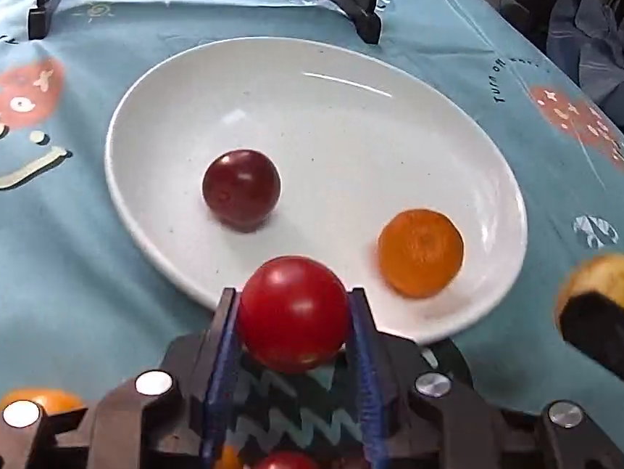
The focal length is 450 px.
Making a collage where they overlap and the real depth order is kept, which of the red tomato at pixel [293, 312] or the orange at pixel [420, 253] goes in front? The red tomato.
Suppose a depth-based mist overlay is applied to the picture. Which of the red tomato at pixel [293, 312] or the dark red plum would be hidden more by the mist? The dark red plum.
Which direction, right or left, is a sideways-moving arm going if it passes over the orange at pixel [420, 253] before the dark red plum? Left.
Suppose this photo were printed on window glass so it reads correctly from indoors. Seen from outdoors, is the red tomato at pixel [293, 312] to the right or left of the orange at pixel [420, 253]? Right.
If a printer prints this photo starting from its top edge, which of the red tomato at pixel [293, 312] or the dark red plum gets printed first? The dark red plum.
